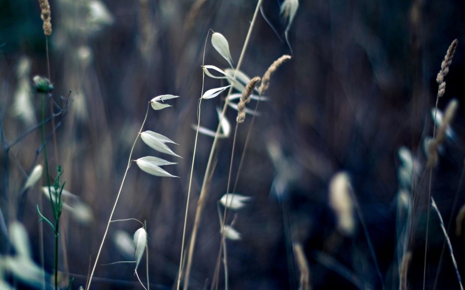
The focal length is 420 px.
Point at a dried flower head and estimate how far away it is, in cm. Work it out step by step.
Pixel: (445, 68)
Edges: (437, 97), (454, 39)
Apparent size = √((454 − 437)² + (97 − 39)²) = 60 px
Physical size ≈ 3.2 cm
Depth = focal length × physical size / apparent size = 420 × 3.2 / 60 = 22.4 cm
